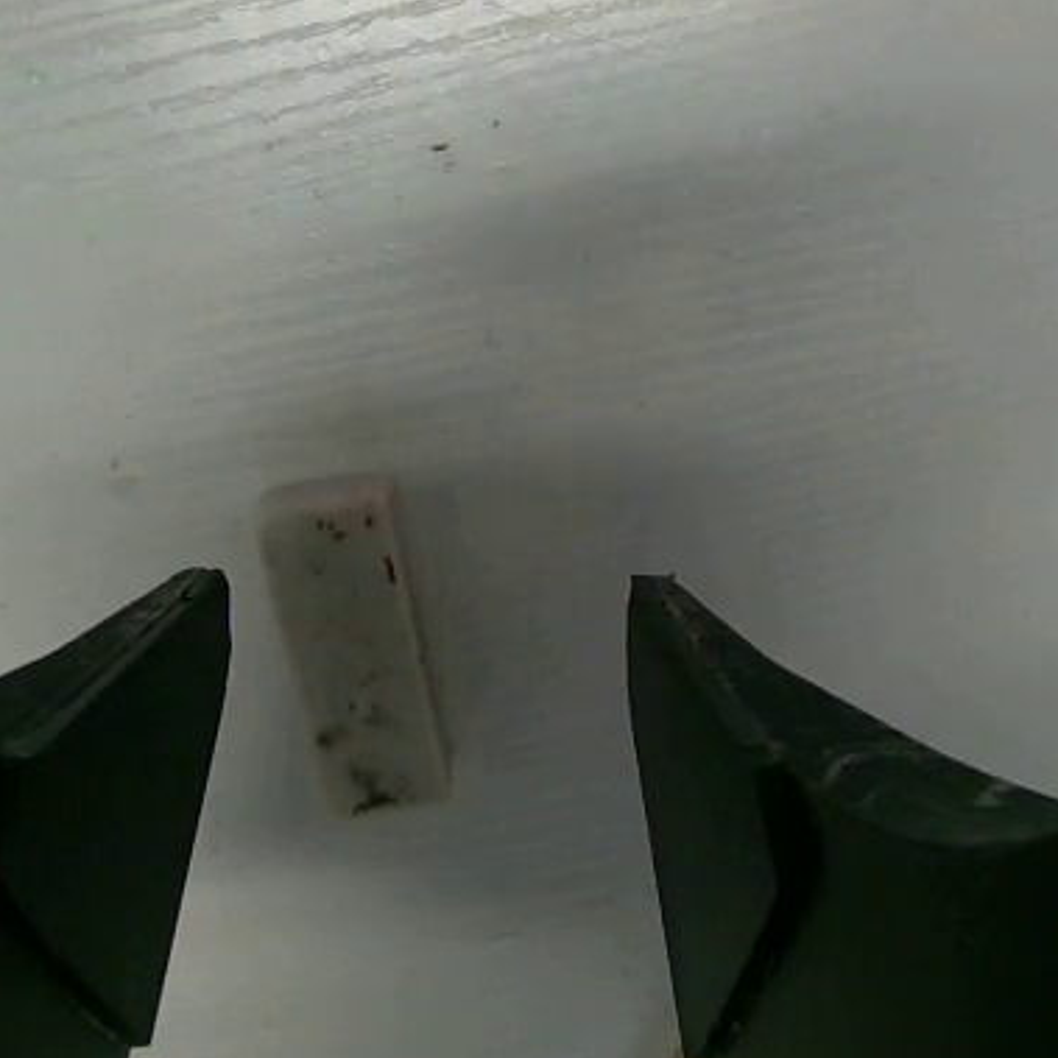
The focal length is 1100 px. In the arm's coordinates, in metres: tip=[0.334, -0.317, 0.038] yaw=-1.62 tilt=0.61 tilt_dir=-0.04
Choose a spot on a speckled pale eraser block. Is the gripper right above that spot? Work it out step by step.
Speckled pale eraser block: pixel (350, 682)
Spot straight below the gripper: (430, 539)
Error right in the image: about -0.012 m
Error up in the image: about -0.021 m
Image right, in the arm's axes = (cos(yaw), sin(yaw)) = (cos(-1.62), sin(-1.62)) = (-0.049, -0.999)
Image up, in the arm's axes = (-sin(yaw), cos(yaw)) = (0.999, -0.049)
Move = error right * image right + error up * image up = -0.012 * (-0.049, -0.999) + (-0.021) * (0.999, -0.049) = (-0.020, 0.013) m
Goal = tip + move = (0.334, -0.317) + (-0.020, 0.013) = (0.314, -0.304) m
Distance to move = sqrt((-0.020)^2 + 0.013^2) = 0.024 m
Lined up (within 0.02 m)? 0.024 >= 0.02, so no
